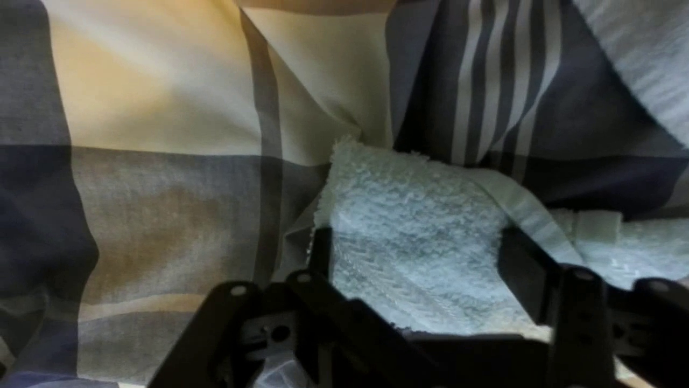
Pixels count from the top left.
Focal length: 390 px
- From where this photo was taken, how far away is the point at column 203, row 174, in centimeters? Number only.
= 16.4
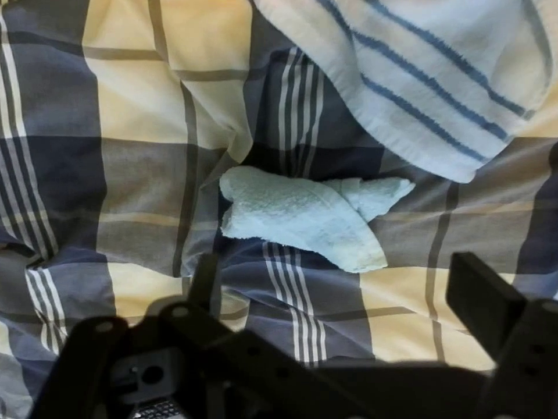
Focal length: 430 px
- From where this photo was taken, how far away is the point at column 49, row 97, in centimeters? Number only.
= 34.0
